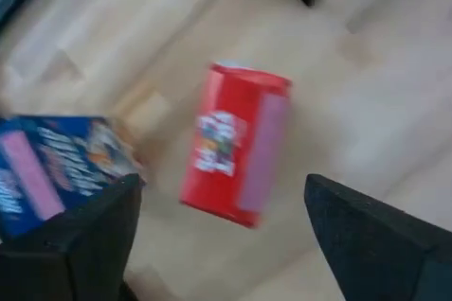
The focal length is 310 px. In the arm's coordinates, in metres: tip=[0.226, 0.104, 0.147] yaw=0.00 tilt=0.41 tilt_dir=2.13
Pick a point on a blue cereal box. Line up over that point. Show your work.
Blue cereal box: pixel (48, 159)
Going straight down, the gripper lands at: (234, 174)
Error right in the image ≈ -0.112 m
Error up in the image ≈ 0.005 m
Image right, in the arm's axes = (cos(yaw), sin(yaw)) = (cos(0.00), sin(0.00)) = (1.000, 0.000)
Image up, in the arm's axes = (-sin(yaw), cos(yaw)) = (0.000, 1.000)
Move = error right * image right + error up * image up = -0.112 * (1.000, 0.000) + 0.005 * (0.000, 1.000) = (-0.112, 0.005) m
New position = tip + move = (0.226, 0.104) + (-0.112, 0.005) = (0.114, 0.109) m
Length of the move = sqrt((-0.112)^2 + 0.005^2) = 0.112 m
Lined up already (within 0.02 m)? 0.112 >= 0.02, so no
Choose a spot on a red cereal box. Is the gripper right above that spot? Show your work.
Red cereal box: pixel (243, 115)
Going straight down, the gripper lands at: (234, 174)
Error right in the image ≈ 0.004 m
Error up in the image ≈ 0.027 m
Image right, in the arm's axes = (cos(yaw), sin(yaw)) = (cos(0.00), sin(0.00)) = (1.000, 0.000)
Image up, in the arm's axes = (-sin(yaw), cos(yaw)) = (0.000, 1.000)
Move = error right * image right + error up * image up = 0.004 * (1.000, 0.000) + 0.027 * (0.000, 1.000) = (0.004, 0.027) m
New position = tip + move = (0.226, 0.104) + (0.004, 0.027) = (0.230, 0.131) m
Length of the move = sqrt(0.004^2 + 0.027^2) = 0.027 m
Lined up (within 0.02 m)? 0.027 >= 0.02, so no
